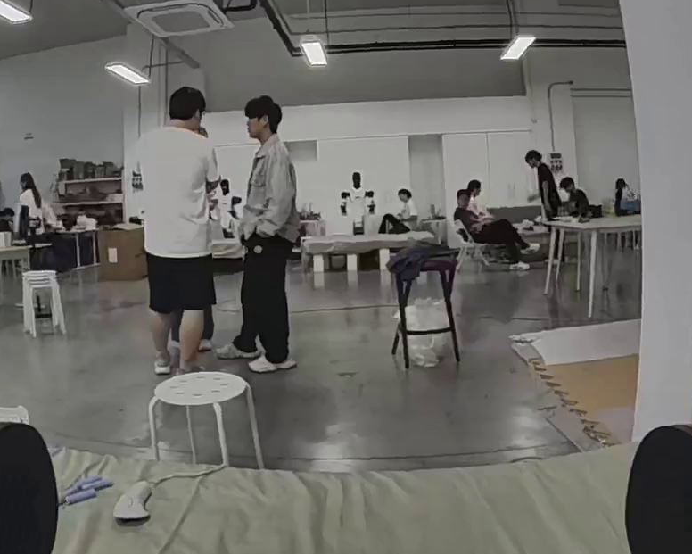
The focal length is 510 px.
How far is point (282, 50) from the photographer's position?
8717mm

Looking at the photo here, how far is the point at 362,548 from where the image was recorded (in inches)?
31.28

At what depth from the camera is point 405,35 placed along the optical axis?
9159mm

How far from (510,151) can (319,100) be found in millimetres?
3592

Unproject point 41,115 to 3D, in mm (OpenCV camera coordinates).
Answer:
(-6401, -3151, 8995)

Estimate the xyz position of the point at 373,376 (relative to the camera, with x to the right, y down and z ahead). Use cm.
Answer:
(16.7, 61.7, 312.7)

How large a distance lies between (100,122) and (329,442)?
9.101 metres

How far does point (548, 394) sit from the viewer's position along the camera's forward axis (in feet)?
8.373

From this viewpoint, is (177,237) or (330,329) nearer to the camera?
(177,237)

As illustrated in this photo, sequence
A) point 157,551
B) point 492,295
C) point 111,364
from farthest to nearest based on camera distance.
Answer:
point 492,295
point 111,364
point 157,551

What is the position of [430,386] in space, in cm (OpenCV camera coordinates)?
(48.2, 64.2, 289.2)

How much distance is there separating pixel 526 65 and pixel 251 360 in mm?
7838

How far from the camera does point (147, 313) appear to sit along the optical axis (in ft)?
16.426

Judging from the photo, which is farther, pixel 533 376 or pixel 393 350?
pixel 393 350

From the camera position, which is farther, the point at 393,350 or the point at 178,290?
the point at 393,350

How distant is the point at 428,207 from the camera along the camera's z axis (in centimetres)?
883.2

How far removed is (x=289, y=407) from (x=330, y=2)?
28.979ft

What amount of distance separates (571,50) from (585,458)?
31.040 ft

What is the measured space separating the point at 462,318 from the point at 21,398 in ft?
11.363

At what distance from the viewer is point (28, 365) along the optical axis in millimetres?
3146

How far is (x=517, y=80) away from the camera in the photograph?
8512 millimetres

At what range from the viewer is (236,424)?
2434 mm

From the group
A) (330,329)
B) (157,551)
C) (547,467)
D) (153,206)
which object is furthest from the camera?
(330,329)
